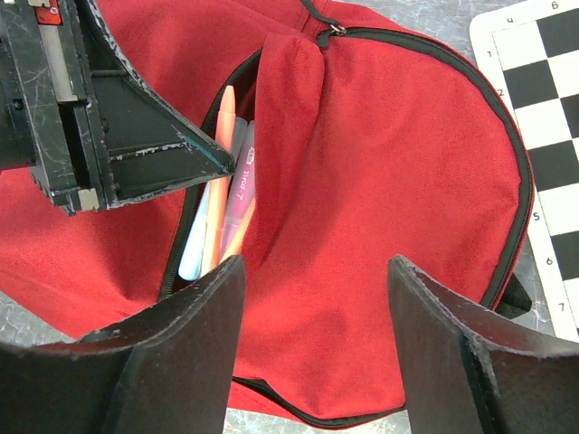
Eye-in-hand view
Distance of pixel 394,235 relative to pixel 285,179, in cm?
Around 9.1 centimetres
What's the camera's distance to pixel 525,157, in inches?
Around 9.3 inches
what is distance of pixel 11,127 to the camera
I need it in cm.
Around 16.4 centimetres
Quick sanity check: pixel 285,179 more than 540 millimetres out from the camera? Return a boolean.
False
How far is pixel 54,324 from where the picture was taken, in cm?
Around 35.2 centimetres
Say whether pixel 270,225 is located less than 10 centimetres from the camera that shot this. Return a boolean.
False
